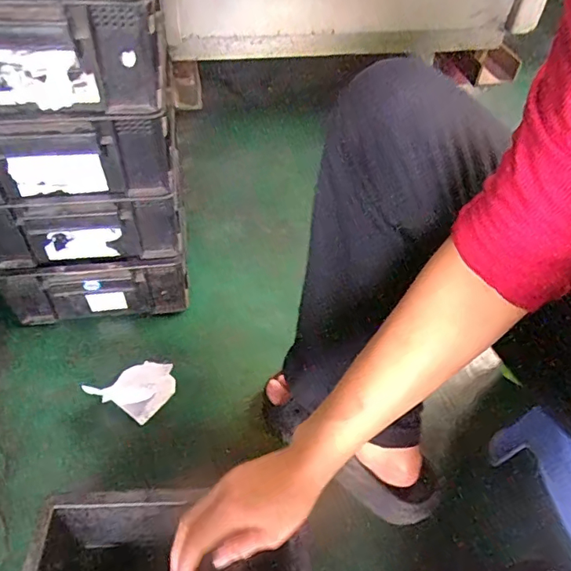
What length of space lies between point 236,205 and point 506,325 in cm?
78.0

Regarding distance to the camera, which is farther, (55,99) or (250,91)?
(250,91)

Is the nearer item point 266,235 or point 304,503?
point 304,503

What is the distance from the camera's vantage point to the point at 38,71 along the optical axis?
0.46m

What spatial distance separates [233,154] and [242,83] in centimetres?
13.8

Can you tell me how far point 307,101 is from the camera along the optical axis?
1.04 meters

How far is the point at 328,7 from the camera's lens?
922 mm

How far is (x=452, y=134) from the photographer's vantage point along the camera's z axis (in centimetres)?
115.4

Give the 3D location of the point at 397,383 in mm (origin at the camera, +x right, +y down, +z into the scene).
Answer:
(88, 77, 387)

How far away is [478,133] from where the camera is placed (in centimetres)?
115.6

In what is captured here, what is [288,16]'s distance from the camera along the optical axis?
38.25 inches

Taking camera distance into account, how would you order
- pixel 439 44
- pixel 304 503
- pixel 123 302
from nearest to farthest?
pixel 304 503 → pixel 123 302 → pixel 439 44

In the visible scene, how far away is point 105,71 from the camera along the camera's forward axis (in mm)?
471

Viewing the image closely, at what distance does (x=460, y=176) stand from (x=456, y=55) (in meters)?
0.27

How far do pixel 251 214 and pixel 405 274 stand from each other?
427 millimetres

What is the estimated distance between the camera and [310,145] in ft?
3.71

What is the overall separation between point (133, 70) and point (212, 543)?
0.44m

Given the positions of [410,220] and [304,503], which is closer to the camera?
[304,503]

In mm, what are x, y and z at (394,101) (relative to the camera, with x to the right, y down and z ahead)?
(240, -403, 1084)

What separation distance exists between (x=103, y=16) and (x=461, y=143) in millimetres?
935

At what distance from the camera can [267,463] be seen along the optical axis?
414 mm

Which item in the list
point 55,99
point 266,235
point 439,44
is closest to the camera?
point 55,99

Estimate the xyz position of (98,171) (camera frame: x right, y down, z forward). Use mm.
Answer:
(-207, -126, 546)
